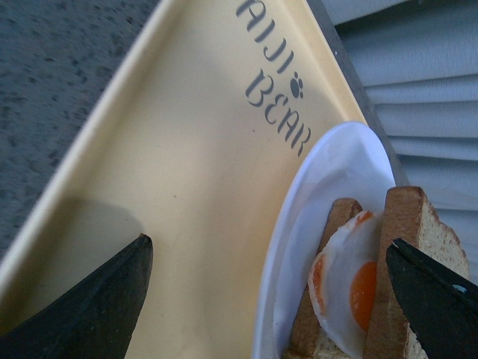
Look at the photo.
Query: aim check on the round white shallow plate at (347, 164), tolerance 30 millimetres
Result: no
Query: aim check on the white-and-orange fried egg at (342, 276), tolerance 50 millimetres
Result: no
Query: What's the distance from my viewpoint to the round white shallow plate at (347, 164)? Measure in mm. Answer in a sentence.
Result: In this image, the depth of the round white shallow plate at (347, 164) is roughly 187 millimetres.
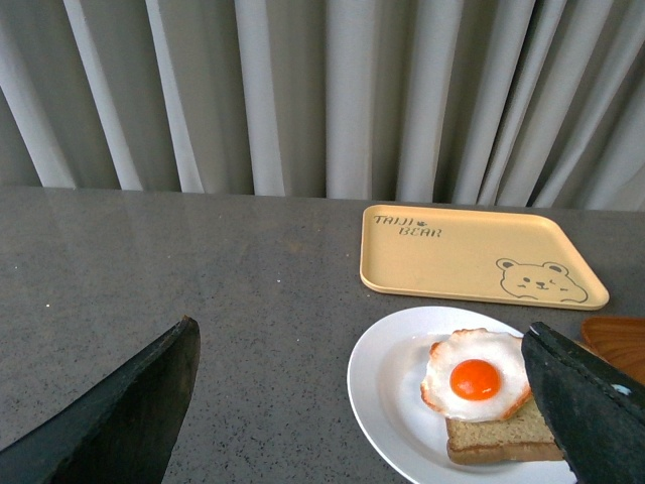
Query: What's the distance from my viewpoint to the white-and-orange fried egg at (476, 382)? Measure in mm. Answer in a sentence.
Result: In this image, the depth of the white-and-orange fried egg at (476, 382) is roughly 332 millimetres.
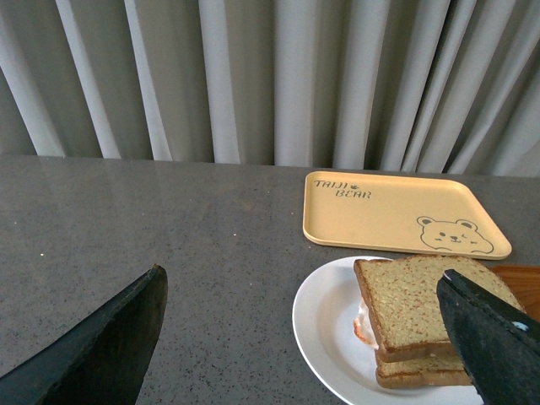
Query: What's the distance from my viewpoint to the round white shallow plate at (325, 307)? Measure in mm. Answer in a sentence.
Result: In this image, the depth of the round white shallow plate at (325, 307) is roughly 380 millimetres.
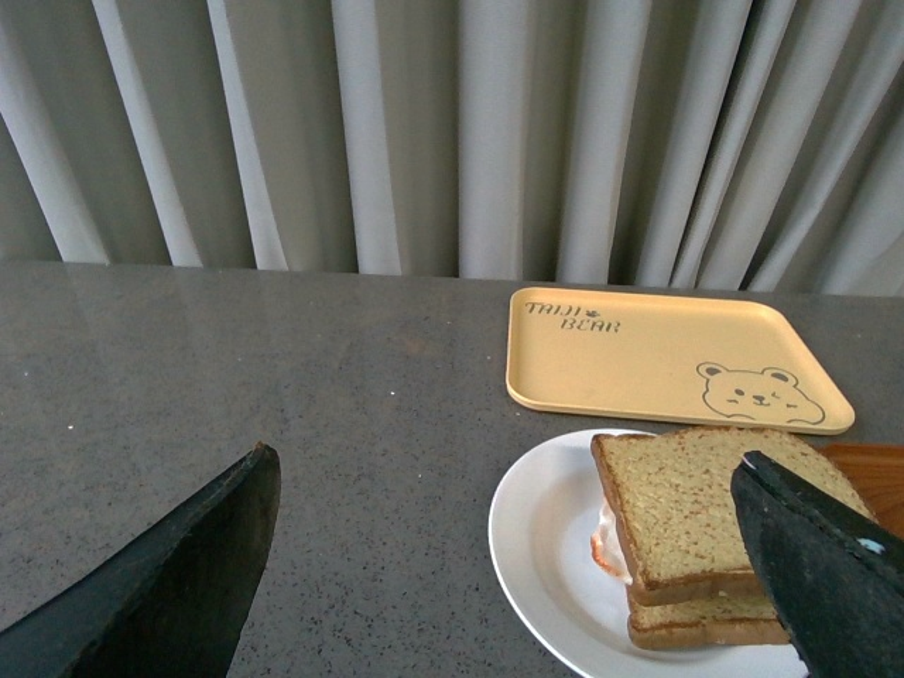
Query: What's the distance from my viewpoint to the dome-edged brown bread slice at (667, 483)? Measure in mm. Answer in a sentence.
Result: In this image, the depth of the dome-edged brown bread slice at (667, 483) is roughly 340 millimetres.
